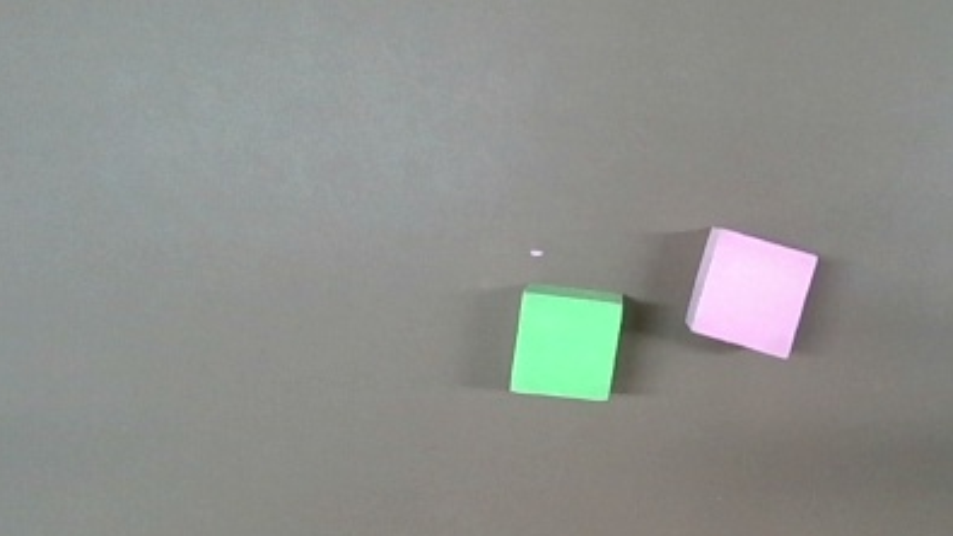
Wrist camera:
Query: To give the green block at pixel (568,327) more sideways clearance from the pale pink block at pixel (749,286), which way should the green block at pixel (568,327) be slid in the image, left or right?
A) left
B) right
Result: A
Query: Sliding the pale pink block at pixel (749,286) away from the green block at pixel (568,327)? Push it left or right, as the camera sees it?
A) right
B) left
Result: A
